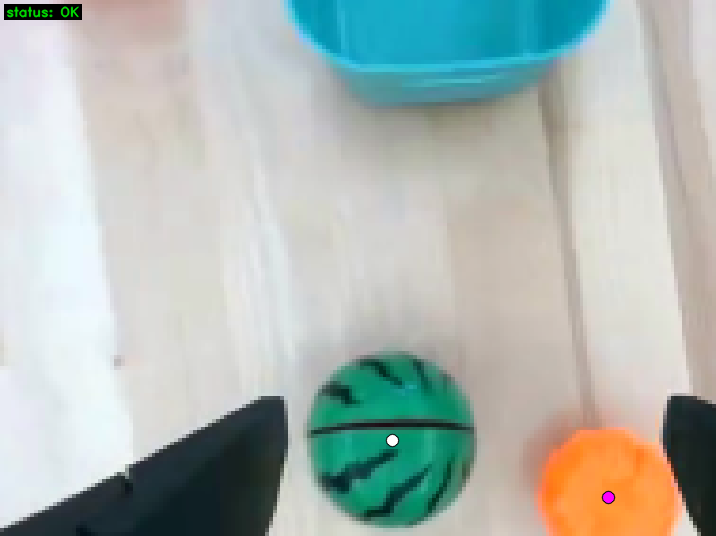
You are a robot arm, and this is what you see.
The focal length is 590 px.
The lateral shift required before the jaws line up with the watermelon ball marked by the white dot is 2 cm left.
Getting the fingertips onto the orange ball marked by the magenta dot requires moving 5 cm right, 7 cm down and 8 cm forward.
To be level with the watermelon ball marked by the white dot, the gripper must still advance 7 cm.
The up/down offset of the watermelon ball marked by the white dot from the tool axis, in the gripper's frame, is 4 cm down.
